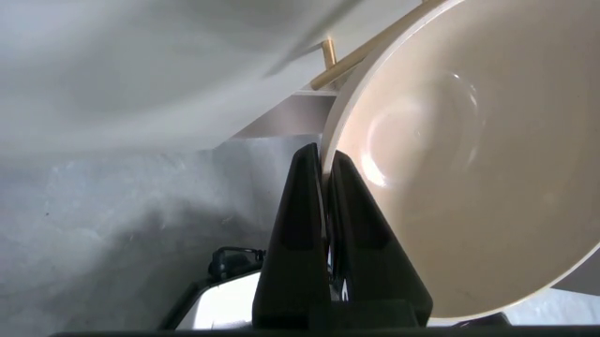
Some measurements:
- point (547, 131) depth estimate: 16.8cm
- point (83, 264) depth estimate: 61.6cm
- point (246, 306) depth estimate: 53.7cm
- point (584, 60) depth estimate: 14.3cm
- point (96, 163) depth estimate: 63.2cm
